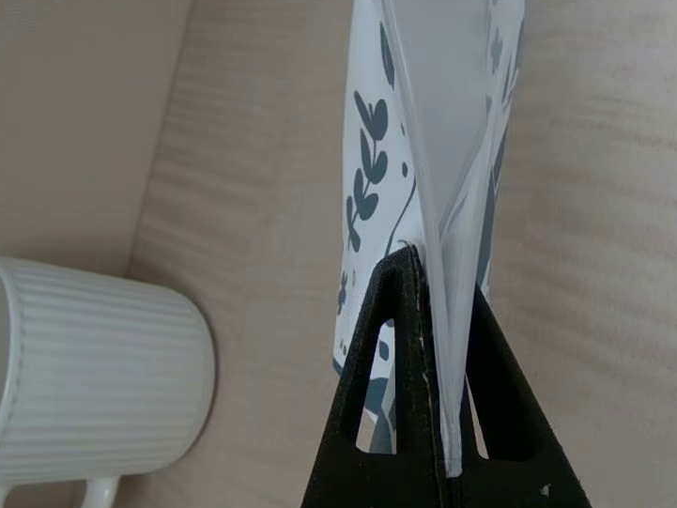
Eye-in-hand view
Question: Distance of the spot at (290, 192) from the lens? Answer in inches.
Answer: About 11.0 inches from the camera.

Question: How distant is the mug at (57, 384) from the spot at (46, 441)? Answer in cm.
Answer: Looks like 2.4 centimetres.

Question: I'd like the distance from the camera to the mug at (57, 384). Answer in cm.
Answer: Looks like 24.1 centimetres.

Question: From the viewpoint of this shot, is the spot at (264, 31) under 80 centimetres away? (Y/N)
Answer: Y

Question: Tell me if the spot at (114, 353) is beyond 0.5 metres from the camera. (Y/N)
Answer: N

